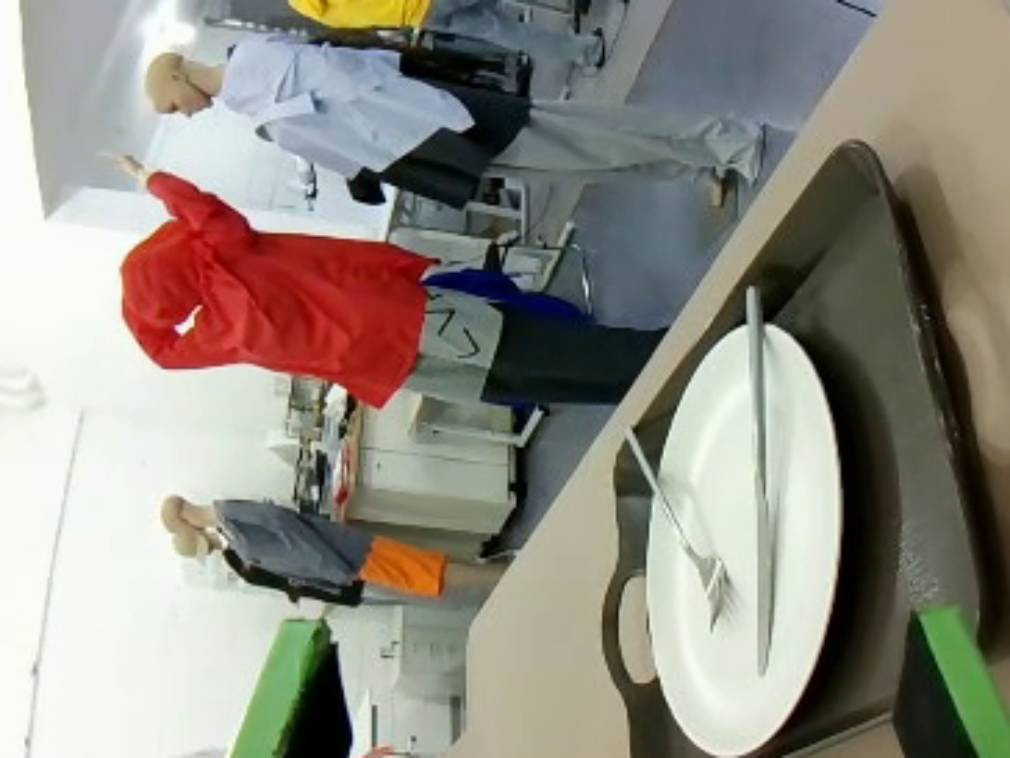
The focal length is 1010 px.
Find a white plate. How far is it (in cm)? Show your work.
Position in the image: (733, 709)
Endpoints: (743, 329), (743, 753)
Apparent span = 753 - 329 = 424 px
Physical span ~ 25.4 cm
Distance = focal length * physical span / apparent span = 1010 * 25.4 / 424 = 60.5 cm
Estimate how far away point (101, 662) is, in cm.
468.1
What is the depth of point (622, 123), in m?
2.578
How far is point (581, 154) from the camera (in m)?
2.560
